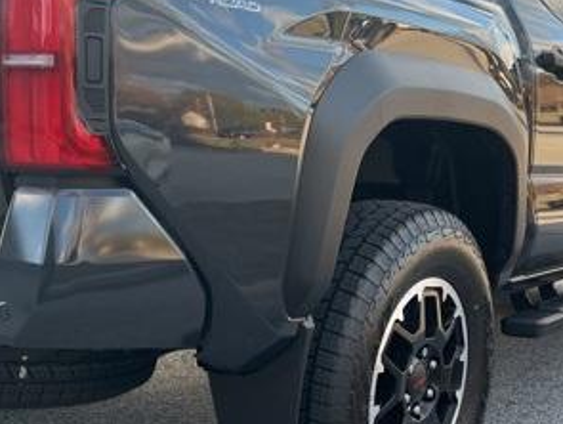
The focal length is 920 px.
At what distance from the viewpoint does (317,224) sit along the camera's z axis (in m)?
2.16

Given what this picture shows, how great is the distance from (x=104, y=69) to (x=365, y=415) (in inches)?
43.4

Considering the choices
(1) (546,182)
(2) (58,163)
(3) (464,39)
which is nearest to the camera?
(2) (58,163)

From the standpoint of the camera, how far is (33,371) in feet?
6.86

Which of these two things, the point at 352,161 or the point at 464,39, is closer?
the point at 352,161

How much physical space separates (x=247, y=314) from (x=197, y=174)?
0.34m

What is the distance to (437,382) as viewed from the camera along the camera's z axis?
8.89 feet

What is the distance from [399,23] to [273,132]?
624 millimetres

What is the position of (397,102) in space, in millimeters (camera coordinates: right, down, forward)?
(293, -279, 2400)

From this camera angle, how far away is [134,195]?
181cm

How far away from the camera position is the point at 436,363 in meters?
2.69

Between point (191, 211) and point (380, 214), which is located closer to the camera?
point (191, 211)

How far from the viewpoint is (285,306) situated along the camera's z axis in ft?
6.95

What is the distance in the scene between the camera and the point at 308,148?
2.14m

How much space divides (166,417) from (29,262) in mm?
1829

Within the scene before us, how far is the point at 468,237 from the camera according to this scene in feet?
8.89

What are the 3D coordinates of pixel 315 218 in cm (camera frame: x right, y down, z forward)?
(8, 2, 215)

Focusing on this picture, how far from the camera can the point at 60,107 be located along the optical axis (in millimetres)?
1731

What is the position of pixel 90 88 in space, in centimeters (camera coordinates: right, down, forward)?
(-37, -24, 175)

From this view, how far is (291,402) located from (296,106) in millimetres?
681

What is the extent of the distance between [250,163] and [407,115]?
24.2 inches

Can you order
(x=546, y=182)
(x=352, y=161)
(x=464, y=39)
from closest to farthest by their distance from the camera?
(x=352, y=161) < (x=464, y=39) < (x=546, y=182)
